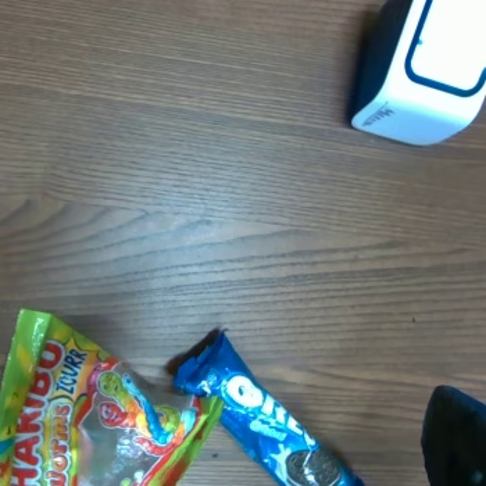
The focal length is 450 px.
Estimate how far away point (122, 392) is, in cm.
32.5
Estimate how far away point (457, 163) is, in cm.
43.1
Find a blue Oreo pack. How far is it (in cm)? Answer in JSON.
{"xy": [281, 446], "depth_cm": 35.2}
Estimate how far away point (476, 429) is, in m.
0.077
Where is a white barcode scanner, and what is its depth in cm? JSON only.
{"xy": [438, 39], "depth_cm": 34.4}
